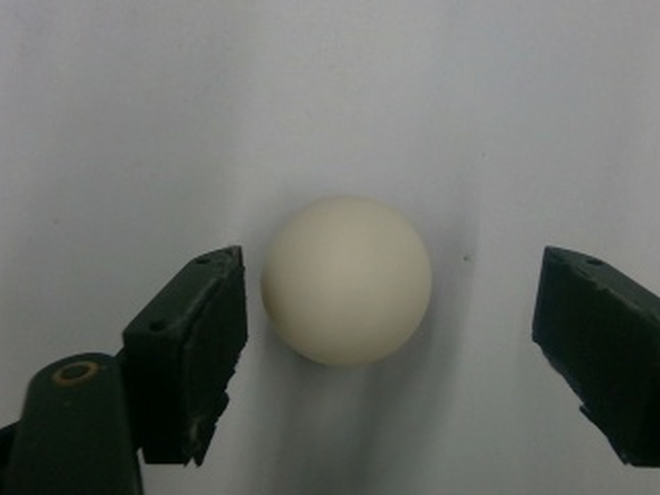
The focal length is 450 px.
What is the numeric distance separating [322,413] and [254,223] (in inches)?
2.31

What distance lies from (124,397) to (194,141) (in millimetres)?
89

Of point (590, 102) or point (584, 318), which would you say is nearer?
point (584, 318)

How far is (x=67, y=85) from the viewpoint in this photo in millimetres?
134

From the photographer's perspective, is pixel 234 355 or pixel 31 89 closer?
pixel 234 355

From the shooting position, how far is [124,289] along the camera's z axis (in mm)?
132

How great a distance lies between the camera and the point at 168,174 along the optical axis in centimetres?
13.3

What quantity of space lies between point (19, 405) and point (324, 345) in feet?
0.32

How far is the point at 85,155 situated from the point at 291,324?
3.35 inches

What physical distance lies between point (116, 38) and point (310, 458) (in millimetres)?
136

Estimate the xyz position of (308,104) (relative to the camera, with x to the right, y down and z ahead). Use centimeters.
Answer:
(-0.6, -4.2, 13.3)

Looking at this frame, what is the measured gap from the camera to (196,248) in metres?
0.13

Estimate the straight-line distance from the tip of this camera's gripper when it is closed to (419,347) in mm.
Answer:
30

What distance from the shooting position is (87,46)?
134mm

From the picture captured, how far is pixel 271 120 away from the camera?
133mm

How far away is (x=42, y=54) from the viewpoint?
0.441ft

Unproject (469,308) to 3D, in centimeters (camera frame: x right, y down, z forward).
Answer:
(4.1, 1.8, 13.1)

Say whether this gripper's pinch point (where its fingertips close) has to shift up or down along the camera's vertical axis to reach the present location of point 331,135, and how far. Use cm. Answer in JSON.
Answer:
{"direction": "up", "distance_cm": 4.1}

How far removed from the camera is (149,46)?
0.13 m

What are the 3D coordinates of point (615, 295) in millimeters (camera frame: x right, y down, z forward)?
(47, 8, 71)

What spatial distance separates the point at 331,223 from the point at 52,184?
89mm

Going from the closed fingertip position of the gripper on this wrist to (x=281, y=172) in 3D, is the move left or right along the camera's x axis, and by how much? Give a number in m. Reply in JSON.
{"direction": "left", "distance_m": 0.030}

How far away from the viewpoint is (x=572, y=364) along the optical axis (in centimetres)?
8.2

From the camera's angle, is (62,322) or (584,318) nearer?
(584,318)

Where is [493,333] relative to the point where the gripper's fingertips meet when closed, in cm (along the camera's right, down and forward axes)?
(3.3, 1.8, 1.8)
